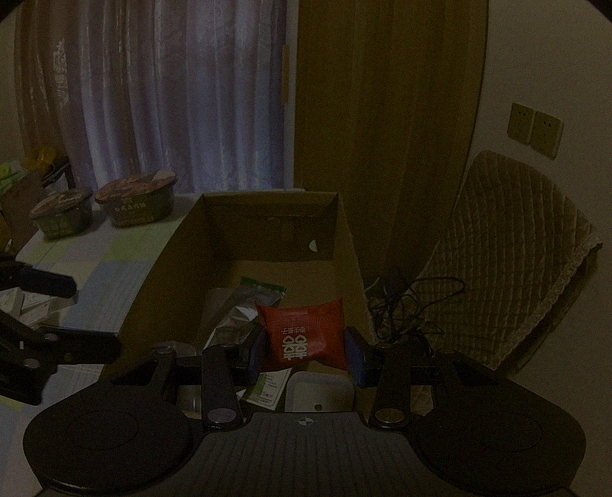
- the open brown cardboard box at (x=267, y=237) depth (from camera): 45 cm
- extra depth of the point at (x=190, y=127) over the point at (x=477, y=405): 130 cm
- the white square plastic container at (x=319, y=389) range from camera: 25 cm
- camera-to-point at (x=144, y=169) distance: 139 cm
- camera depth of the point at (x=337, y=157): 68 cm
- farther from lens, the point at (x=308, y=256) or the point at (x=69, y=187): The point at (x=69, y=187)
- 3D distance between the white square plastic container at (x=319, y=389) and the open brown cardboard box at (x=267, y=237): 27 cm
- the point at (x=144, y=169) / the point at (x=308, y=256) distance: 140 cm
